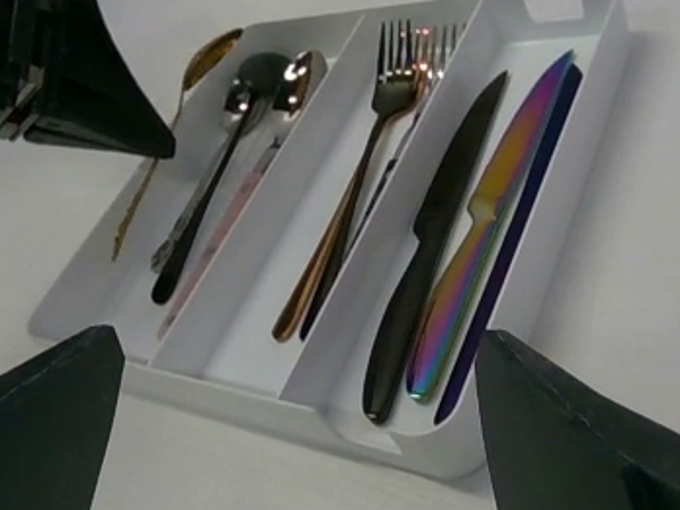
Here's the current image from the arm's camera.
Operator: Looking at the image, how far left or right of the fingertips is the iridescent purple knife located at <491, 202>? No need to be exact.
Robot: Roughly 84 mm right.
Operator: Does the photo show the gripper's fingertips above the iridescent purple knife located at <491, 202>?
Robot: No.
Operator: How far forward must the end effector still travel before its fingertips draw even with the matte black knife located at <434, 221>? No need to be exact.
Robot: Approximately 170 mm.
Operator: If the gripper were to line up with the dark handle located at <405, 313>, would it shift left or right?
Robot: Looks like right.
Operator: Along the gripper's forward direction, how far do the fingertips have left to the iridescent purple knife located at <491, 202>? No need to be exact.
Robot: Something like 171 mm.
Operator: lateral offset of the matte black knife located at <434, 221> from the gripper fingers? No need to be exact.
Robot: 58 mm right to line up with the matte black knife located at <434, 221>.
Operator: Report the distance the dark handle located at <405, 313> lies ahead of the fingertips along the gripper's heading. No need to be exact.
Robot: 118 mm in the pointing direction.
